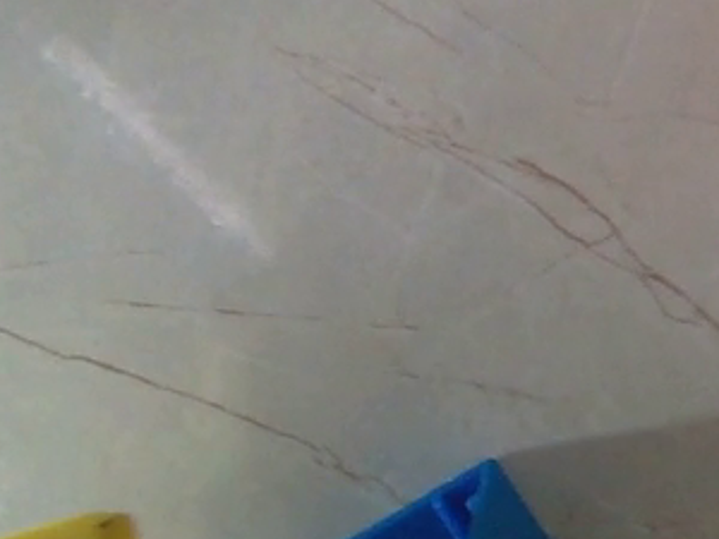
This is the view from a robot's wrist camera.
For this image, determine the depth of the point at (171, 39). Reply in plain English.
Answer:
The distance between the camera and the point at (171, 39) comes out to 4.1 inches.
Give me the direct distance from the point at (214, 34) to the point at (171, 39). Reply in plain English.
Answer:
Going straight from the point at (214, 34) to the point at (171, 39) covers 0.2 inches.
Work out how far the point at (216, 10) is from the camera's viewpoint. Reply in plain English.
Answer:
The point at (216, 10) sits 4.0 inches from the camera.
What's the range from the camera to the point at (614, 223)? Reply in plain English.
Answer:
Measured from the camera, the point at (614, 223) is 3.8 inches away.
Length of the straight line joining the point at (614, 223) and the point at (375, 504)? Reply in plain English.
Answer:
Taking depth into account, the point at (614, 223) and the point at (375, 504) are 1.7 inches apart.
